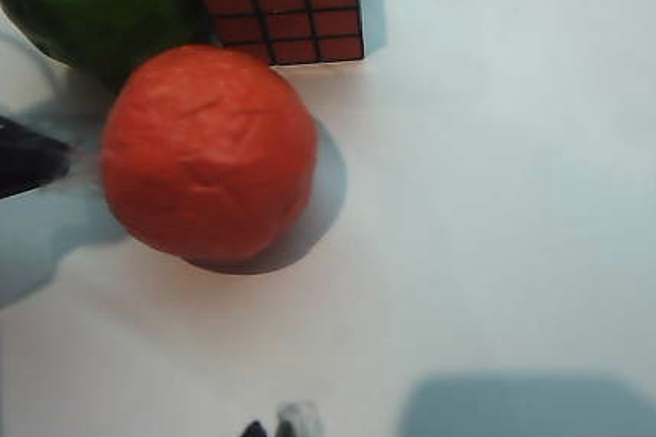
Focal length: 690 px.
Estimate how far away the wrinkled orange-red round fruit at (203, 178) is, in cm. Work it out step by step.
Real size ≈ 6.9 cm
Edge pixels: (188, 257), (229, 50)
Apparent size = √((229 - 188)² + (257 - 50)²) = 211 px
Distance = focal length × real size / apparent size = 690 × 6.9 / 211 = 22.6 cm
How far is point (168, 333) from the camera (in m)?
0.257
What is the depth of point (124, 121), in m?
0.213
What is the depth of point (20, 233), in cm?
27.6
